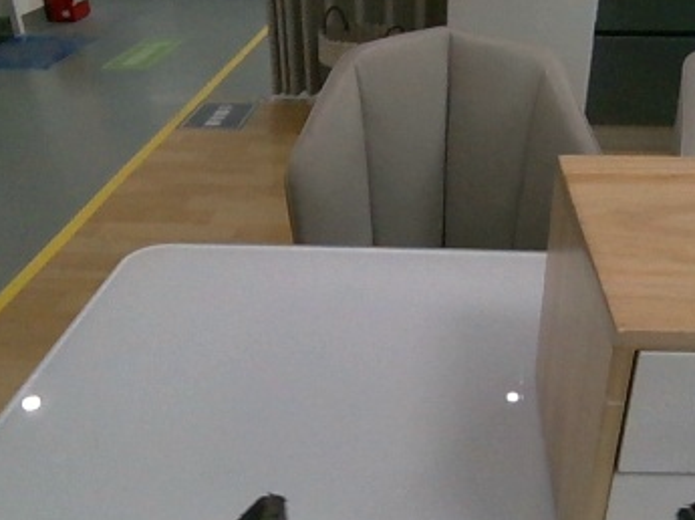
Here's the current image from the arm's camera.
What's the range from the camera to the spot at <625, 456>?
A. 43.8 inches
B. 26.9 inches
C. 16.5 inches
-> C.
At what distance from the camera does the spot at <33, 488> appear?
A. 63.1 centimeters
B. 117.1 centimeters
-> A.
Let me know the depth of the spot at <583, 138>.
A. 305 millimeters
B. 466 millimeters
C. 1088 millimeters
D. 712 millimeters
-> C.
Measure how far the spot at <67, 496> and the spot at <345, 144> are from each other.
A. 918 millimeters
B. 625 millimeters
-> B.
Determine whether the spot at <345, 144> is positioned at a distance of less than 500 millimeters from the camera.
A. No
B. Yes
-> A.
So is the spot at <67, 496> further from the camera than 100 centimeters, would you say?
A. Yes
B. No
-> B.
